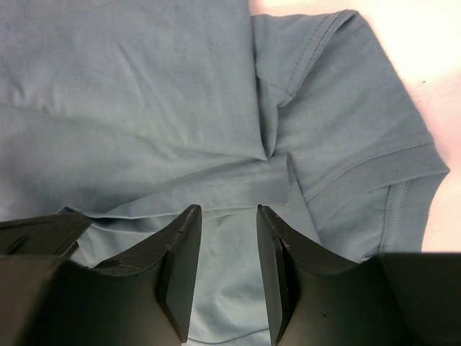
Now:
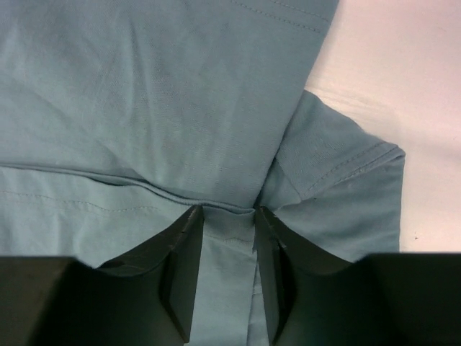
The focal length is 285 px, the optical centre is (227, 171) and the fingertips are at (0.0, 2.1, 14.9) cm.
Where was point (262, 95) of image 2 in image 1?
[223, 37]
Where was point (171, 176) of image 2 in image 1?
[192, 132]
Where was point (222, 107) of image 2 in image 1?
[202, 63]
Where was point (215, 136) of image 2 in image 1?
[207, 86]
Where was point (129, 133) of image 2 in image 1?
[148, 115]
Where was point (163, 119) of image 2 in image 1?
[165, 92]
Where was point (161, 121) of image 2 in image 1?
[165, 95]
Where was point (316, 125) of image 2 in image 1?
[271, 32]
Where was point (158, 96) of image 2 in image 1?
[155, 79]
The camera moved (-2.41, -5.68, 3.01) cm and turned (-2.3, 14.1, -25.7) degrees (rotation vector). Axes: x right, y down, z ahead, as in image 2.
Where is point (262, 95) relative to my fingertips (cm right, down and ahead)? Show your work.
In image 1: (223, 37)
Lens distortion: small
Without the rotation = (223, 37) rotated by (2.3, -14.1, 25.7) degrees = (217, 18)
Parallax in y = 18 - 95 = -77 px
Pixels from centre = 18 - 171 = -153 px
Depth = (focal length · move down - pixels from centre · move ahead) / parallax = (285 · (-5.68) - (-153) · 3.01) / (-77) = (-1618.8 - (-460.53)) / (-77) = -1158.27 / (-77) = 15.0 cm
Right of the camera = (x - centre x) · depth / focal length = (262 - 227) · 15.0 / 285 = 1.8 cm
Down from the camera = (y - centre y) · depth / focal length = (95 - 171) · 15.0 / 285 = -4.0 cm
Offset = (right, down, depth) - fingertips = (1.8, -4.0, 15.0) - (0.0, 2.1, 14.9) = (1.8, -6.1, 0.1) cm
Between the fingers? no
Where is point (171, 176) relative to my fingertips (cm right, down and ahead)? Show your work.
In image 1: (192, 132)
Lens distortion: small
Without the rotation = (192, 132) rotated by (2.3, -14.1, 25.7) degrees = (144, 90)
Parallax in y = 90 - 176 = -86 px
Pixels from centre = 90 - 171 = -81 px
Depth = (focal length · move down - pixels from centre · move ahead) / parallax = (285 · (-5.68) - (-81) · 3.01) / (-86) = (-1618.8 - (-243.81)) / (-86) = -1374.99 / (-86) = 16.0 cm
Right of the camera = (x - centre x) · depth / focal length = (171 - 227) · 16.0 / 285 = -3.1 cm
Down from the camera = (y - centre y) · depth / focal length = (176 - 171) · 16.0 / 285 = 0.3 cm
Offset = (right, down, depth) - fingertips = (-3.1, 0.3, 16.0) - (0.0, 2.1, 14.9) = (-3.1, -1.8, 1.1) cm
Between the fingers? no
